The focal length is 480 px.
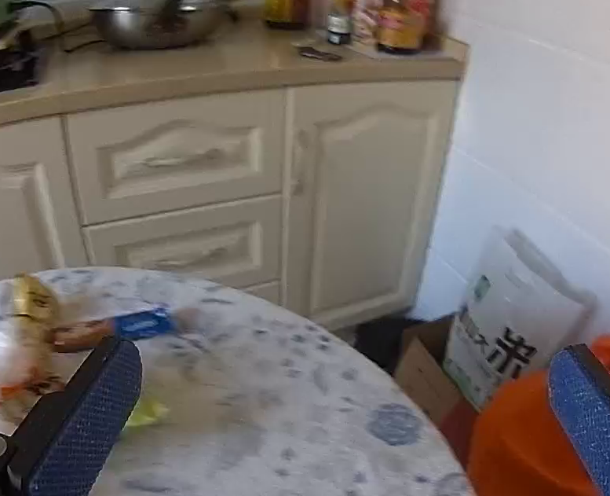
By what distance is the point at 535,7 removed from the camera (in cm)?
78.2

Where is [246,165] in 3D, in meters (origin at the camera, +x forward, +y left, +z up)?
(0.938, 0.114, 0.156)

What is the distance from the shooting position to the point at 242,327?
0.42 m

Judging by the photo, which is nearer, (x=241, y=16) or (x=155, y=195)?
(x=155, y=195)

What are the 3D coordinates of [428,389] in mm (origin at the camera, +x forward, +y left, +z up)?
(1097, -281, -333)

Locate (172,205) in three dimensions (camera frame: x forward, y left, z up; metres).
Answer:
(0.920, 0.253, 0.077)

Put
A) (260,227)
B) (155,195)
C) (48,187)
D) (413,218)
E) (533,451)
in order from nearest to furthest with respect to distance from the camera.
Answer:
(533,451), (48,187), (155,195), (260,227), (413,218)

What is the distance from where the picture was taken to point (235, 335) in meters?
0.41

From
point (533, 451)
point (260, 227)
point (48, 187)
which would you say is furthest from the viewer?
point (260, 227)

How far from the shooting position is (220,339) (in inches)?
16.08

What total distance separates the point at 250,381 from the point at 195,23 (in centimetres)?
78.8

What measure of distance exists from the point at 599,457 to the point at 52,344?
386 mm

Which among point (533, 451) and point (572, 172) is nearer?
point (533, 451)

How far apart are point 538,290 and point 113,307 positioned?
715 mm

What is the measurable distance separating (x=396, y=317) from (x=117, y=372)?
4.413ft

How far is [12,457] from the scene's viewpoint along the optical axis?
2.77 inches

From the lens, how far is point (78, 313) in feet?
1.37

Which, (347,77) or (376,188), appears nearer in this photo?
(347,77)

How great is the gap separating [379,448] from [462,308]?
2.424ft

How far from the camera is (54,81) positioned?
755 millimetres

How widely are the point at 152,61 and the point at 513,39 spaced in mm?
705

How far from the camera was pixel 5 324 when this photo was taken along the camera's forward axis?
0.982 feet

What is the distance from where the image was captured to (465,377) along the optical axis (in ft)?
3.25
